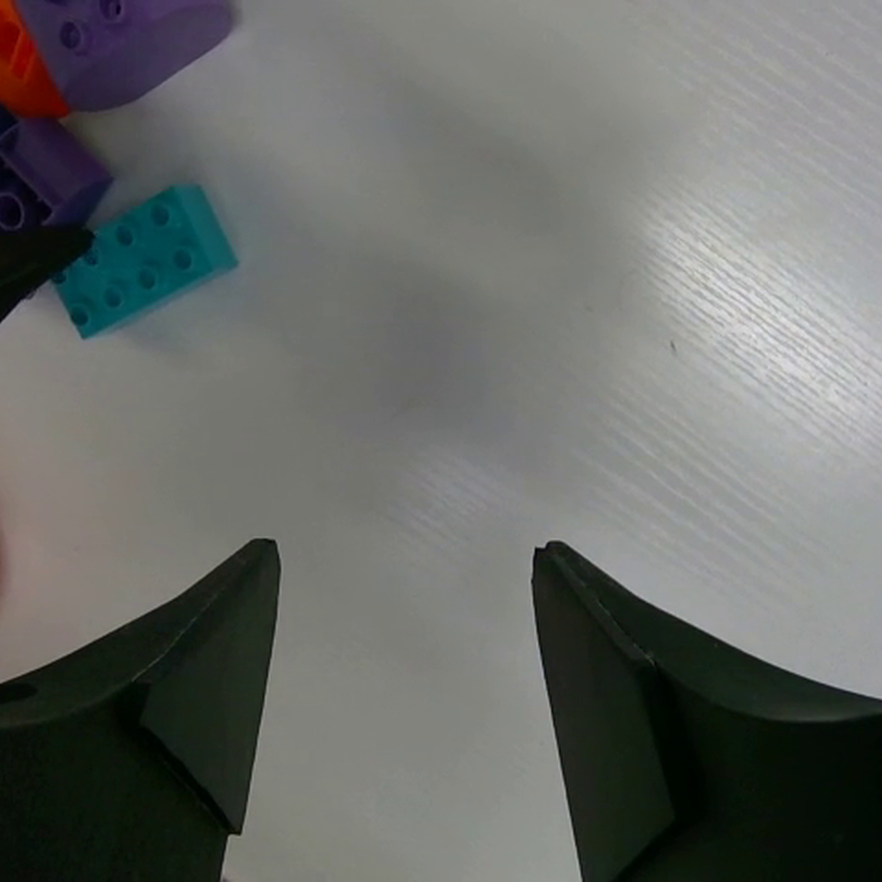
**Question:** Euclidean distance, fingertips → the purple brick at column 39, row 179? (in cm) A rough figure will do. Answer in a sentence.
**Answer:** The purple brick at column 39, row 179 lies roughly 20 centimetres from the fingertips.

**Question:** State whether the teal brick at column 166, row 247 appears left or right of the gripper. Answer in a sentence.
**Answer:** In this image, the teal brick at column 166, row 247 sits on the gripper's left.

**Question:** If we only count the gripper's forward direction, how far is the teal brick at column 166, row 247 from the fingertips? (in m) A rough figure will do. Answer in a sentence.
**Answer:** Only counting the approach direction, the teal brick at column 166, row 247 is forward of the fingertip plane by 0.14 metres.

